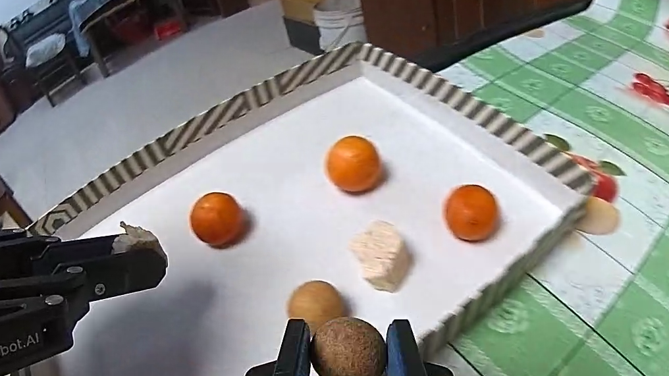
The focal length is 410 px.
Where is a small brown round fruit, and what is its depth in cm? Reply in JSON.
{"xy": [349, 355], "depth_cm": 11.1}
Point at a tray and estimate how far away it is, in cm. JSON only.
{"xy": [152, 358], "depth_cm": 20.1}
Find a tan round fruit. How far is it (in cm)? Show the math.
Location: (313, 301)
Opposite edges: (291, 317), (337, 291)
Apparent span = √((337 - 291)² + (317 - 291)²) = 53 px
Physical span ≈ 2.5 cm
Depth = focal length × physical span / apparent span = 410 × 2.5 / 53 = 19.3 cm
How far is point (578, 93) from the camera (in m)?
0.302
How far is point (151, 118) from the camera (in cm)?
213.3
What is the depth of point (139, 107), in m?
2.306
